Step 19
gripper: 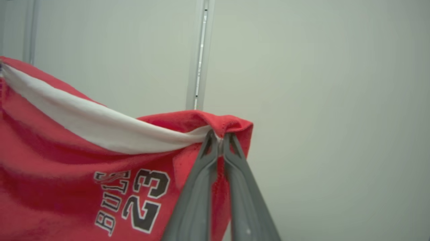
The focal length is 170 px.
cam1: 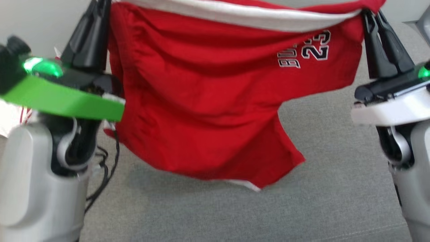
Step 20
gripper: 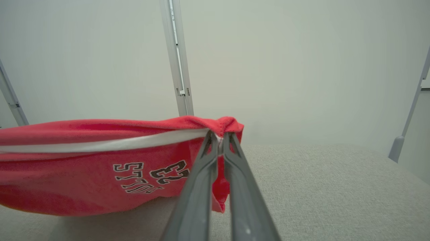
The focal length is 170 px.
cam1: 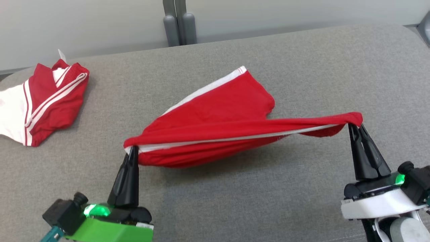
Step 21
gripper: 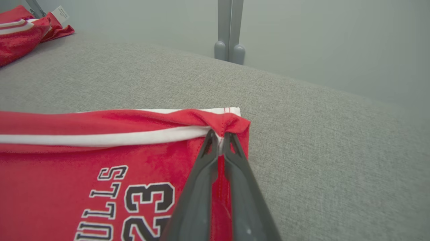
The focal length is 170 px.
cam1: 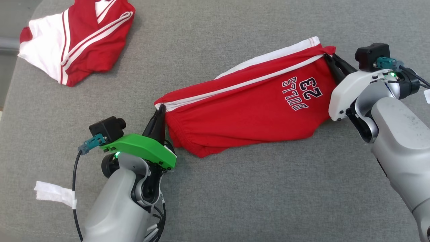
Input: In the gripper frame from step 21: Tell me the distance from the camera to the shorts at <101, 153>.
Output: 129 millimeters
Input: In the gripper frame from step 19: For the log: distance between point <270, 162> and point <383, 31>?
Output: 655 millimeters
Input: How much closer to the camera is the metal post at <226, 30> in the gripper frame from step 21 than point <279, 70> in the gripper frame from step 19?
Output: 150 millimeters
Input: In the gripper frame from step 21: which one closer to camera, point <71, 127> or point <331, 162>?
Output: Point <71, 127>
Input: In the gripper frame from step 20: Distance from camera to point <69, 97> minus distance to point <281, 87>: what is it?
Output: 156 millimeters
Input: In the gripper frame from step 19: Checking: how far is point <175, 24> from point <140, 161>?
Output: 754 millimeters
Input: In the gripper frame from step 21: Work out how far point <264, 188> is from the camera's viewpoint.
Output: 136 millimeters
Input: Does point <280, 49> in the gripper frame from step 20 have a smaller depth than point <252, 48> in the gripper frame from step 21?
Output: Nope
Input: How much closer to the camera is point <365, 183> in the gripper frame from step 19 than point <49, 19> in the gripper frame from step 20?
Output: 119 millimeters
